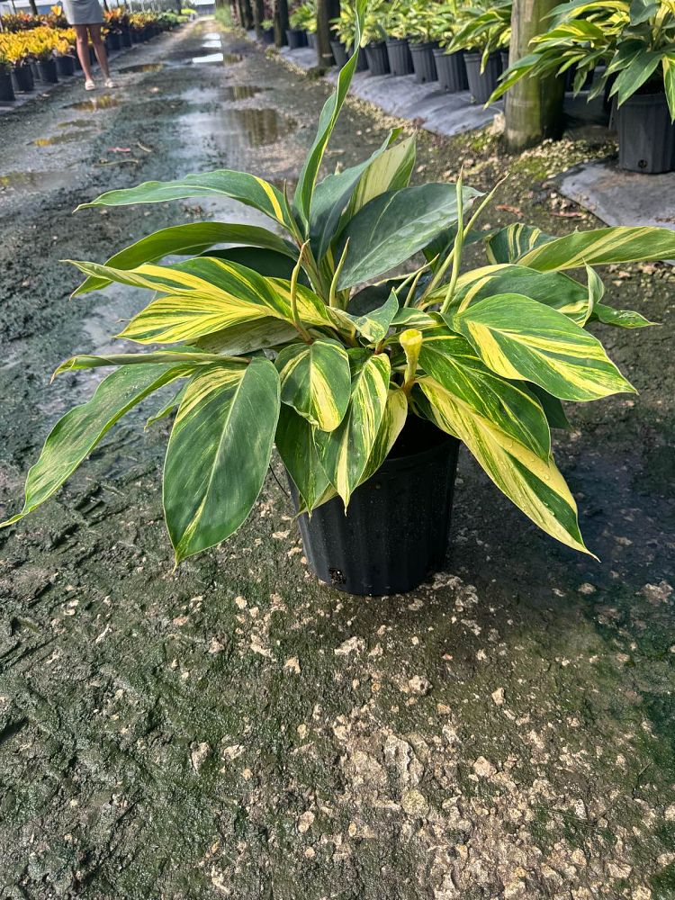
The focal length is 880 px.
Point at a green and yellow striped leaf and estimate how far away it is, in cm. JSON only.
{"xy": [206, 298], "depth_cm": 131.5}
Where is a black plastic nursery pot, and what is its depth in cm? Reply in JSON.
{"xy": [388, 518], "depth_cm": 140.8}
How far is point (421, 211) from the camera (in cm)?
137.9
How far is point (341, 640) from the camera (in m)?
1.437
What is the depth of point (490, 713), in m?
1.361
